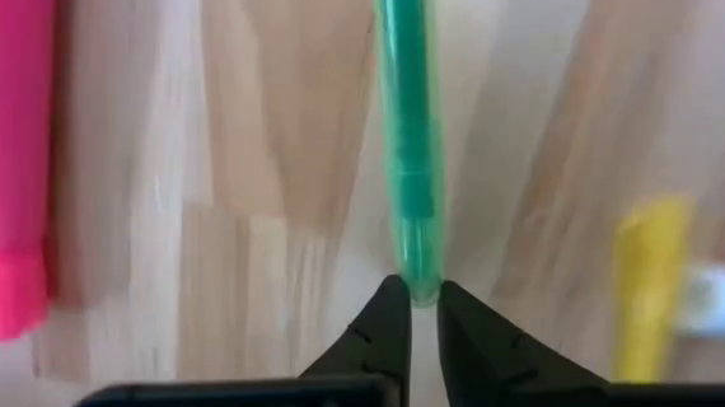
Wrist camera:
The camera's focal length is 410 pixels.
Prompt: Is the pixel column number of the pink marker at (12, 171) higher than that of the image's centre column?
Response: no

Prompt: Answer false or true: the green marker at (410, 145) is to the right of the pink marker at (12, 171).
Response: true

